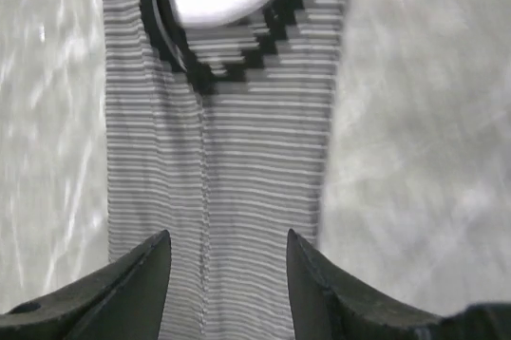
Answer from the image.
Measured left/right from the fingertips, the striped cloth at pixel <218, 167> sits 1.3 cm to the left.
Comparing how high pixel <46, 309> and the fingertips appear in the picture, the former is lower.
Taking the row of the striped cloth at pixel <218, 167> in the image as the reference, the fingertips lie below it.
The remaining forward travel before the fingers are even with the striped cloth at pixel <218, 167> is 12.8 cm.
